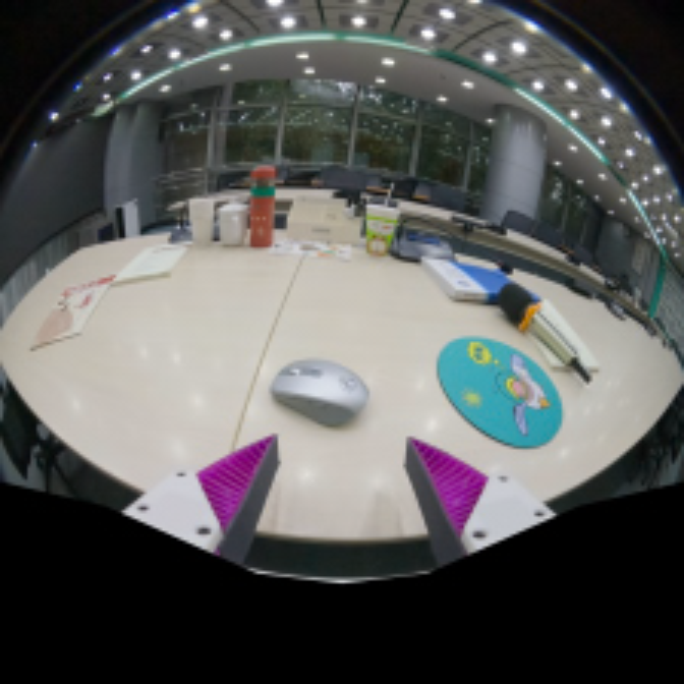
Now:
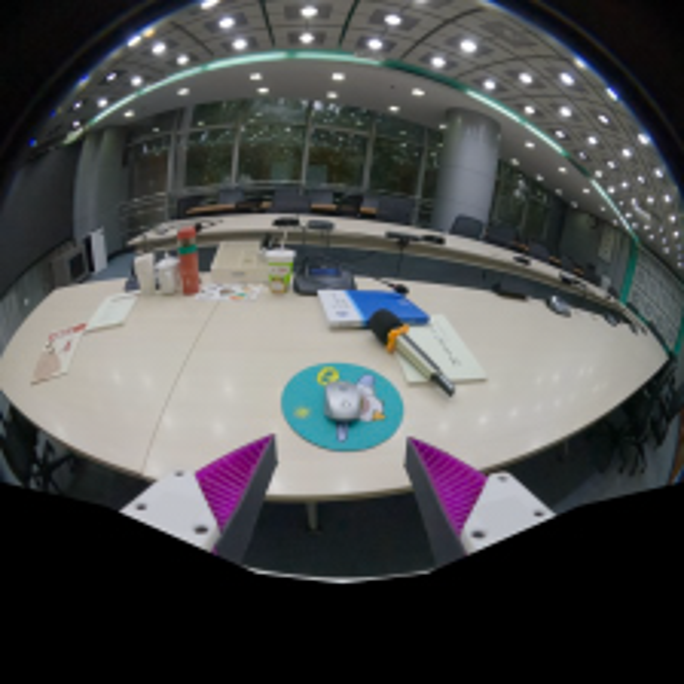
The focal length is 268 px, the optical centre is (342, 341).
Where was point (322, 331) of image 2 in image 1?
[445, 301]
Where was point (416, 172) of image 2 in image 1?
[462, 165]
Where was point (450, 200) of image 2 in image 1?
[499, 194]
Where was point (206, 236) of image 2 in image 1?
hidden
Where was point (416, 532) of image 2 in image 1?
hidden
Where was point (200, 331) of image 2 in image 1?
[288, 286]
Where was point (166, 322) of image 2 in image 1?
[234, 273]
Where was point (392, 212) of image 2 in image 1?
[443, 200]
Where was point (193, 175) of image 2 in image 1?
[232, 155]
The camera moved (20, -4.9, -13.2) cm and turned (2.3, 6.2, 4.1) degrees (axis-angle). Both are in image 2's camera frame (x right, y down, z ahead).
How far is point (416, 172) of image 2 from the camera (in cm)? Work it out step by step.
Same point in image 1: (462, 165)
Lens distortion: too large to triangulate
Depth by eye ≈ 493.8 cm
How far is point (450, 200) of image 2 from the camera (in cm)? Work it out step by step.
Same point in image 1: (499, 194)
Lens distortion: too large to triangulate
Depth by eye ≈ 359.4 cm
